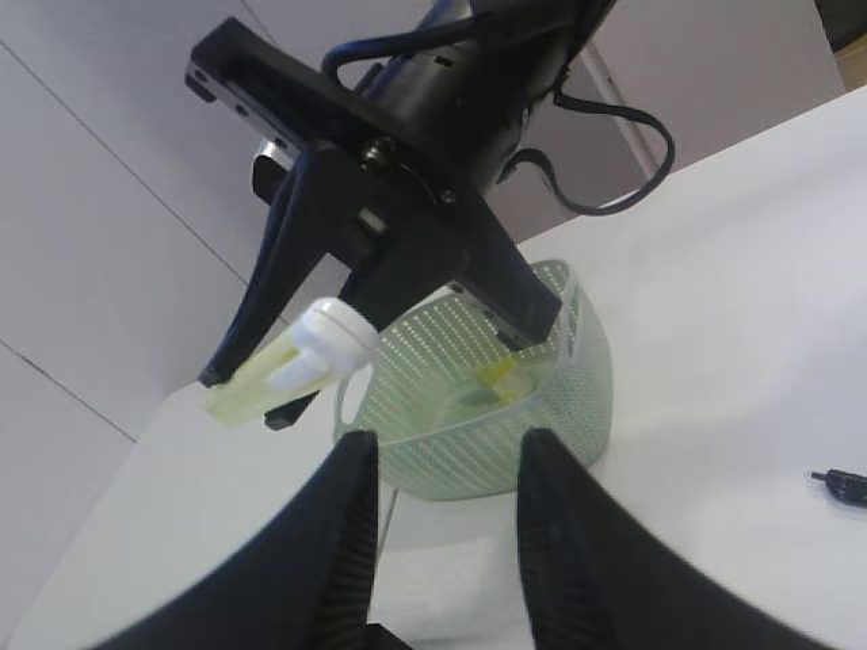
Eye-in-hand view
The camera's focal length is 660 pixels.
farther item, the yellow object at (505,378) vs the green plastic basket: The yellow object.
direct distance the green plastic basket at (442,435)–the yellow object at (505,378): 10.1 cm.
